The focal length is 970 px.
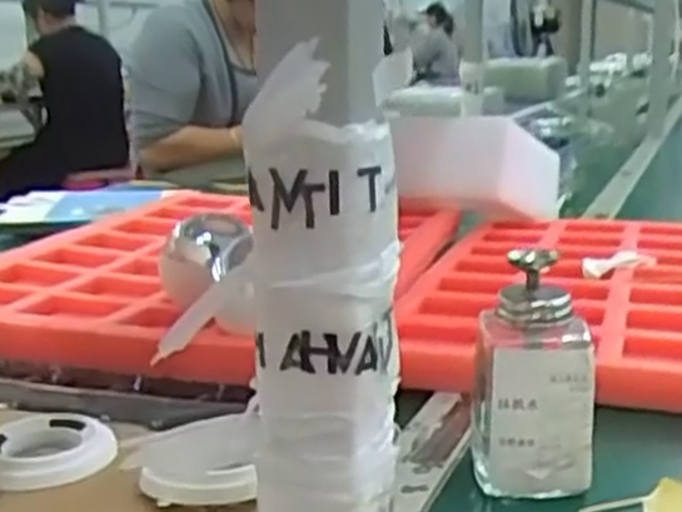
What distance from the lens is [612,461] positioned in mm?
565

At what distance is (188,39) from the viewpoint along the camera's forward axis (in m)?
1.882

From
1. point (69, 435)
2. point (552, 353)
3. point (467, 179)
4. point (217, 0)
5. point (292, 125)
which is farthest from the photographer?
point (217, 0)

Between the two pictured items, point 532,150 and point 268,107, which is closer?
point 268,107

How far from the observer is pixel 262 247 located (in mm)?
368

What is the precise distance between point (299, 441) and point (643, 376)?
284 mm

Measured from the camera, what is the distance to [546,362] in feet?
1.530

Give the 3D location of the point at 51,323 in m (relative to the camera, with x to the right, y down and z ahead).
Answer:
(-0.193, 0.045, 0.665)

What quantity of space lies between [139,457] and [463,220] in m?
0.687

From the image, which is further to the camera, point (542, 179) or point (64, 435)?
point (542, 179)

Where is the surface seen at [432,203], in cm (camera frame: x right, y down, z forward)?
(9.7, -5.6, 102.1)

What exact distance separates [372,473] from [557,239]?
25.77 inches

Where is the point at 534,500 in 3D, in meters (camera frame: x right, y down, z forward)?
(0.097, 0.122, 0.480)

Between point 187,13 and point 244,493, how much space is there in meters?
1.525

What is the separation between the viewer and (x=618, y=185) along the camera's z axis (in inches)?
59.99

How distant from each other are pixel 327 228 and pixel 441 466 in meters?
0.210

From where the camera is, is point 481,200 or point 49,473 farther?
point 481,200

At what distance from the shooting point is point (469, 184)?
41.10 inches

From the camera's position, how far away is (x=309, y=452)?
0.379 meters

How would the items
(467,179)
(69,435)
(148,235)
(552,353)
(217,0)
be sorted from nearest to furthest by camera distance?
(552,353) < (69,435) < (148,235) < (467,179) < (217,0)

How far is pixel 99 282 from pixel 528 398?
43.1cm

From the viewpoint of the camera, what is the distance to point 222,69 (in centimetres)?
194.7

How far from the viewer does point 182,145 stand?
1.849m
